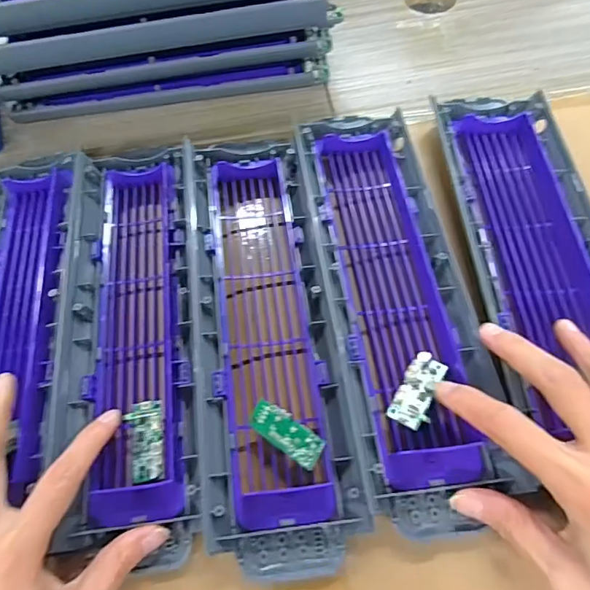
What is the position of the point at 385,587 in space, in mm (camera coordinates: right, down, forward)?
(46, 151, 255)

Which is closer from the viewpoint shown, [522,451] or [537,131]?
[522,451]

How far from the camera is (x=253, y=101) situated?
45.2 centimetres

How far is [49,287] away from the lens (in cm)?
30.3

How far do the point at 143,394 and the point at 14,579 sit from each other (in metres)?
0.109

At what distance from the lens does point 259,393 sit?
0.296 meters

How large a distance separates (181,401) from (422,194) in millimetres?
213

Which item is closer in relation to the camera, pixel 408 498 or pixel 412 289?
pixel 408 498

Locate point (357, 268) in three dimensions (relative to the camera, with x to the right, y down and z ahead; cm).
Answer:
(4.1, -1.8, 31.2)

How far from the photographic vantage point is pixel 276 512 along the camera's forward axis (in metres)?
0.259

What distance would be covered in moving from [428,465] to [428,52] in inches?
14.25

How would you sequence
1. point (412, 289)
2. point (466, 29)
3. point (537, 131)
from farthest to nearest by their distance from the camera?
point (466, 29) > point (537, 131) > point (412, 289)

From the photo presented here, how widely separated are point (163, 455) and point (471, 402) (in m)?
0.170

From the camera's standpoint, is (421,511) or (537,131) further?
(537,131)

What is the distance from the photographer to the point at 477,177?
0.338 m

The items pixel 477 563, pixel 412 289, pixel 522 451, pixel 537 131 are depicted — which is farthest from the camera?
pixel 537 131

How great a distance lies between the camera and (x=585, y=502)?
203 millimetres

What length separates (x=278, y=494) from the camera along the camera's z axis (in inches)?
10.42

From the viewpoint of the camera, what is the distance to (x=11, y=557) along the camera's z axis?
20.9cm

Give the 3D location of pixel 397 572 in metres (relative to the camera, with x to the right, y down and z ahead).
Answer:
(0.054, 0.146, 0.259)

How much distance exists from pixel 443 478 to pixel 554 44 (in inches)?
16.04

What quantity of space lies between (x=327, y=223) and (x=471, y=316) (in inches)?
4.35

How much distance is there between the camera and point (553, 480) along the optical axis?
0.694ft
